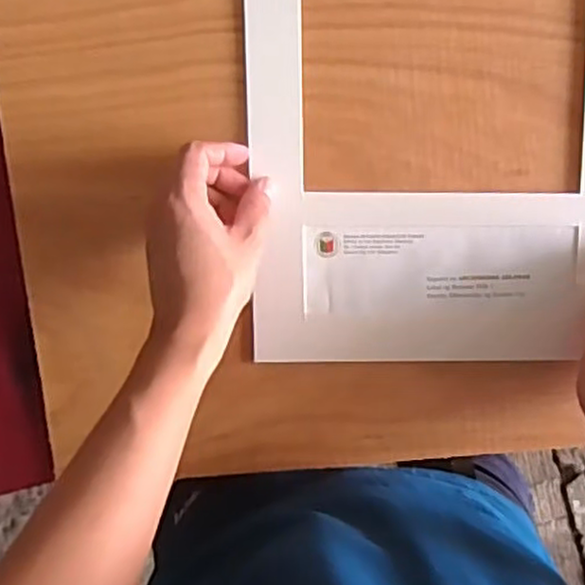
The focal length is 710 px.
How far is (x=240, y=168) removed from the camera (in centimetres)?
51.5

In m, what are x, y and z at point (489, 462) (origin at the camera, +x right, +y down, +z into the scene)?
(0.199, 0.170, 0.689)

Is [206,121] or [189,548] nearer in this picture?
[206,121]

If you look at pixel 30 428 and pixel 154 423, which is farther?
pixel 30 428

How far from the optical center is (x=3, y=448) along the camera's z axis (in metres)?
0.58

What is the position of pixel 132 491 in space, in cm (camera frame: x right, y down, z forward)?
(-8.6, 11.0, 40.9)

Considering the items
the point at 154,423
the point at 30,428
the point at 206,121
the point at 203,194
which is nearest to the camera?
the point at 154,423

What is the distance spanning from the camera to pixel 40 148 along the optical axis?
1.740 feet

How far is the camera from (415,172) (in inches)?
19.98

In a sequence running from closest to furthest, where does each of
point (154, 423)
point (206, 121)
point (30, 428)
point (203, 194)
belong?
point (154, 423) < point (203, 194) < point (206, 121) < point (30, 428)

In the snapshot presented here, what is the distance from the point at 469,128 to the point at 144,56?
0.771 feet

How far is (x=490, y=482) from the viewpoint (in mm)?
652

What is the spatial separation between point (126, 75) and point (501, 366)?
13.67 inches

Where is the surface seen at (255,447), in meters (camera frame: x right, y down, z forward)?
(-0.026, 0.120, 0.559)

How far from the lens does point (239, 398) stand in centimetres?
55.2

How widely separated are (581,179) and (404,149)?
132mm

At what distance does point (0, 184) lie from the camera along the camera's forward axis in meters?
0.54

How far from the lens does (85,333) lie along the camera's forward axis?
1.814ft

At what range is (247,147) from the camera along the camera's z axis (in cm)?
51.2

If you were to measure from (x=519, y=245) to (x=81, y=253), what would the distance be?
32.2cm

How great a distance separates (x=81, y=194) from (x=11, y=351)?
129 mm

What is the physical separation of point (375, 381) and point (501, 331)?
104mm
